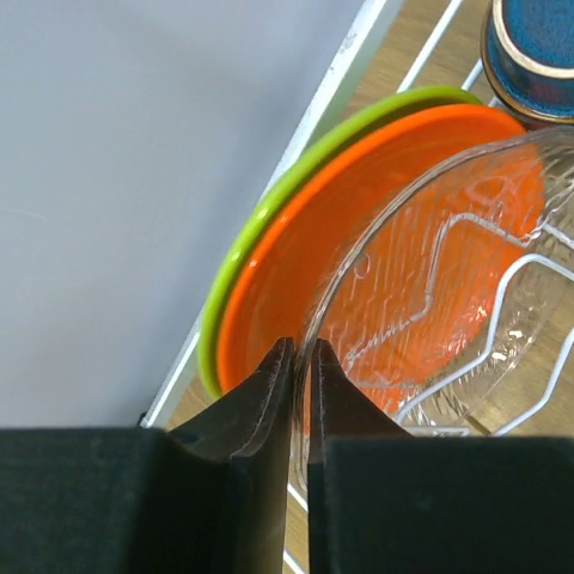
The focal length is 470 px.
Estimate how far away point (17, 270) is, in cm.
24.1
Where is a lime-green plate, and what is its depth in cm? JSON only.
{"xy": [414, 101], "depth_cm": 13.6}
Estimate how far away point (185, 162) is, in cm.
27.8
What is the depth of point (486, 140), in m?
0.154
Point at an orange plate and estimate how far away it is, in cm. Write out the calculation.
Location: (268, 307)
Opposite edges: (219, 335), (474, 104)
Size in the image = √((474 − 219)² + (335 − 104)²) = 344 px
Physical size ≈ 10.4 cm
Distance from the camera = focal length × physical size / size in the image = 470 × 10.4 / 344 = 14.2 cm
